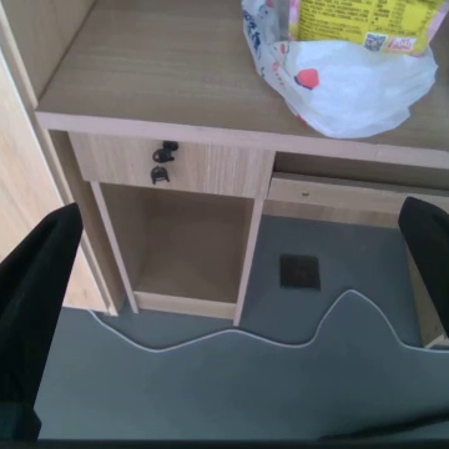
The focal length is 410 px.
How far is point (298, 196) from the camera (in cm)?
61.8
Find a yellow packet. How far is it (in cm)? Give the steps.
Pixel: (393, 25)
Endpoints: (289, 28), (438, 28)
Apparent span = 438 - 289 = 149 px
Physical span ≈ 16.0 cm
Distance from the camera = focal length · physical span / apparent span = 410 · 16.0 / 149 = 44.0 cm
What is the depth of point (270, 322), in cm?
108.4
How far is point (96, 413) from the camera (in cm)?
96.0
